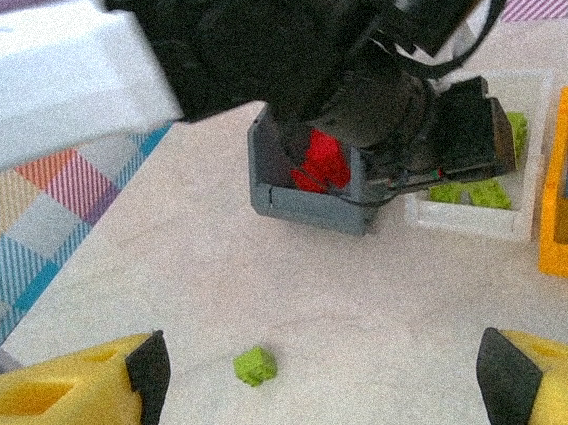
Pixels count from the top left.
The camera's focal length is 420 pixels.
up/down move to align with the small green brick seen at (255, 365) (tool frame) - Down 10 inches.
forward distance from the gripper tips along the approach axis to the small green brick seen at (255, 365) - 9 inches.
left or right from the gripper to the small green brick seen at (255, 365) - Left.
